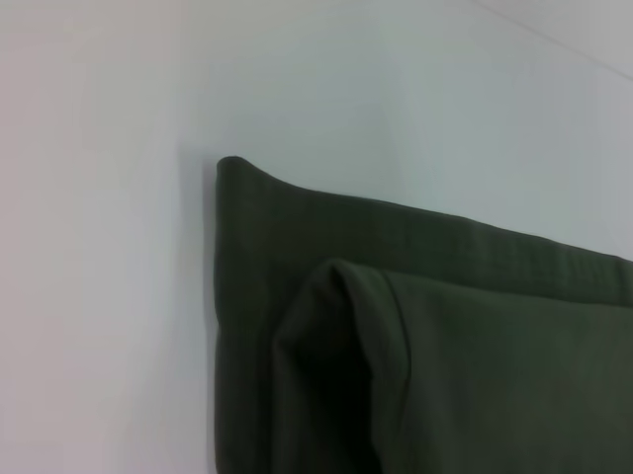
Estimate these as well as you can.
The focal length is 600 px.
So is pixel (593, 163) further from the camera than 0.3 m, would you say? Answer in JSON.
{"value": true}
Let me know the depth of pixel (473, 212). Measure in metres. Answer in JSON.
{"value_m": 0.312}
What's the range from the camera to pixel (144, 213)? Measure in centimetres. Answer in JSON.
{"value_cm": 21.0}
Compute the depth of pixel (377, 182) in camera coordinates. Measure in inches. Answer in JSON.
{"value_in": 11.1}
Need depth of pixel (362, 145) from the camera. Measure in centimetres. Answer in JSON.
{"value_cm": 28.4}
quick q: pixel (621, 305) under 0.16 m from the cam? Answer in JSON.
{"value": false}
